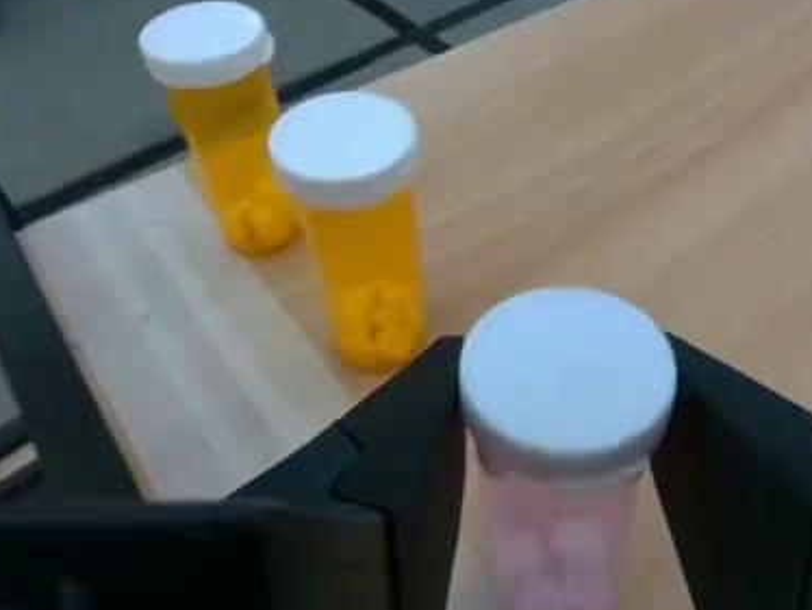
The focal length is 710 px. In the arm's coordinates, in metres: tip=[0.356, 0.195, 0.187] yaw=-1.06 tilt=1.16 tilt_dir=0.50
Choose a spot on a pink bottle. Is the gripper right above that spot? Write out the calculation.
Pink bottle: pixel (567, 433)
Spot straight below the gripper: (551, 365)
Error right in the image ≈ -0.001 m
Error up in the image ≈ -0.021 m
Image right, in the arm's axes = (cos(yaw), sin(yaw)) = (cos(-1.06), sin(-1.06)) = (0.489, -0.872)
Image up, in the arm's axes = (-sin(yaw), cos(yaw)) = (0.872, 0.489)
Move = error right × image right + error up × image up = -0.001 × (0.489, -0.872) + (-0.021) × (0.872, 0.489) = (-0.019, -0.009) m
New position = tip + move = (0.356, 0.195) + (-0.019, -0.009) = (0.337, 0.186) m
Length of the move = √((-0.019)² + (-0.009)²) = 0.021 m
Lined up (within 0.02 m)? 0.021 ≥ 0.02, so no
